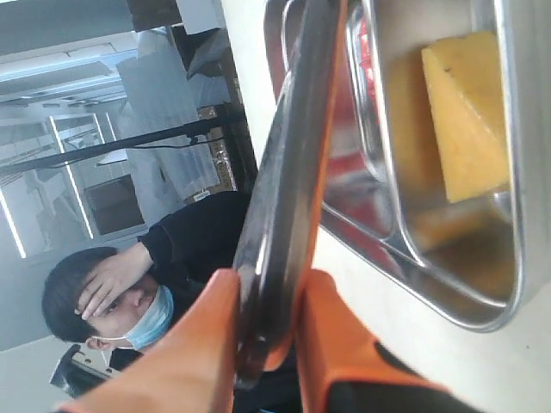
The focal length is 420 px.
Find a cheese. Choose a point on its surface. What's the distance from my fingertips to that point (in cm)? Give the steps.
Where the fingertips would meet: pixel (272, 301), depth ≈ 12.0 cm
Cheese: pixel (470, 113), depth ≈ 15.8 cm
Ahead = object depth - fingertip depth = 15.8 - 12.0 = 3.8 cm
Right of the fingertips ≈ 7.3 cm
Down from the fingertips ≈ -6.0 cm
Straight-line distance = √(ahead² + right² + down²) = √(3.8² + 7.3² + (-6.0)²) = 10.2 cm
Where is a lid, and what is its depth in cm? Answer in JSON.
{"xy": [294, 171], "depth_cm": 9.2}
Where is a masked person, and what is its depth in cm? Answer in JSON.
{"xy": [111, 292], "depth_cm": 85.5}
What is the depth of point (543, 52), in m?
0.110
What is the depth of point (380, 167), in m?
0.307
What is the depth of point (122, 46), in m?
3.192
